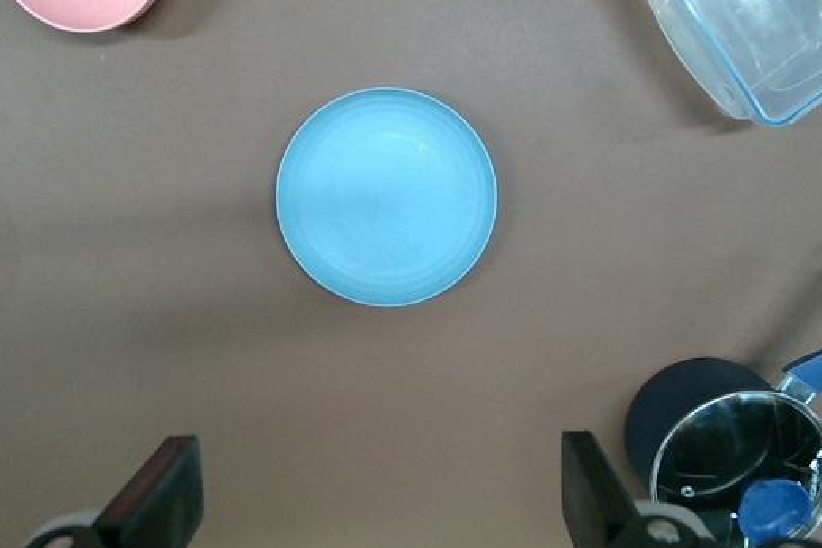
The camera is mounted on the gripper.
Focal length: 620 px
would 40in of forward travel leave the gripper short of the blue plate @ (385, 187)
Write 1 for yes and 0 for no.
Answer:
0
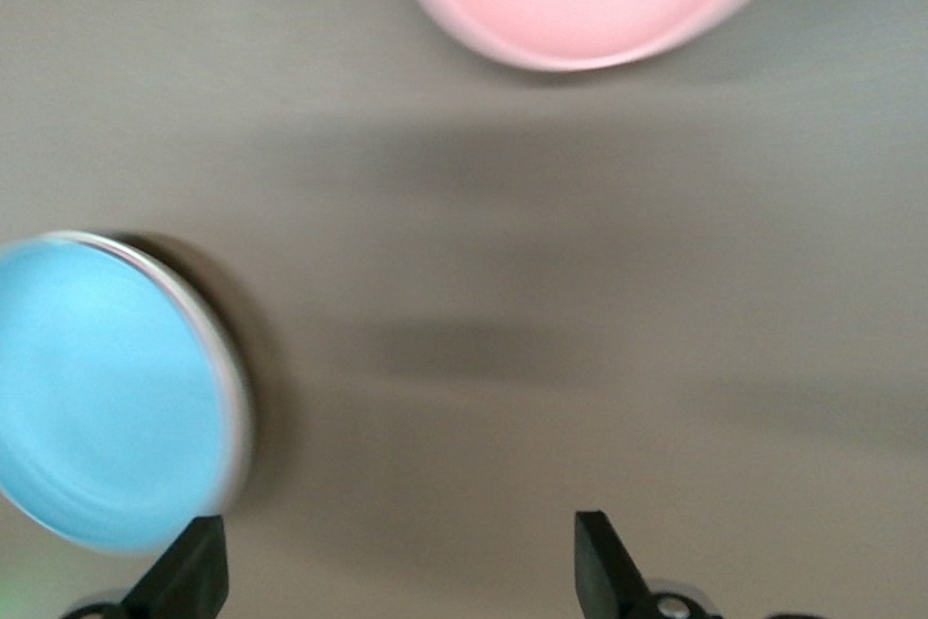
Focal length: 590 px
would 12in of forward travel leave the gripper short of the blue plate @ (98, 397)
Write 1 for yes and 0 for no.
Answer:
0
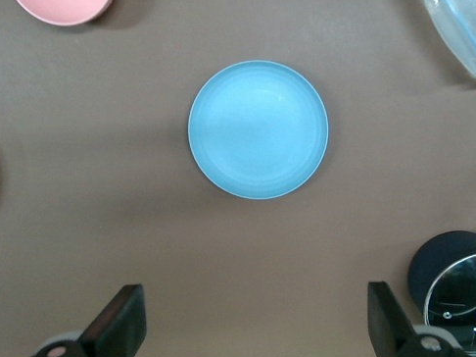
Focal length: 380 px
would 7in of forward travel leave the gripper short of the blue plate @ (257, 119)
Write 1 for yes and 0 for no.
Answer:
1
